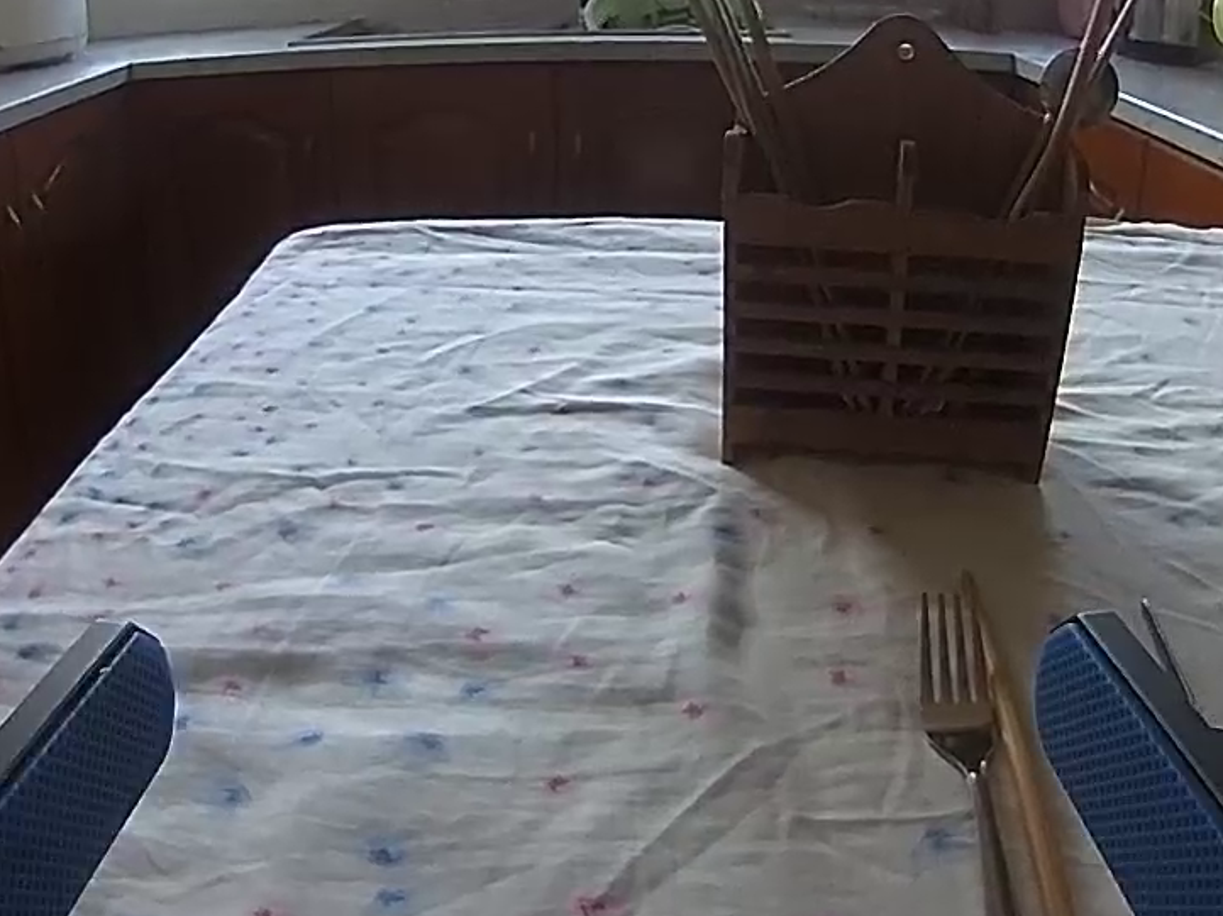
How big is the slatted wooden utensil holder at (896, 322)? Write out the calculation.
Physical size: about 19.1 cm
Opposite edges: (888, 458), (913, 20)
Size in pixels = sqrt((913 - 888)^2 + (458 - 20)^2) = 439 px
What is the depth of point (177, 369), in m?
0.54
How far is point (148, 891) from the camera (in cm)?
22.2
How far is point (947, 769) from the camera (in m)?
0.27
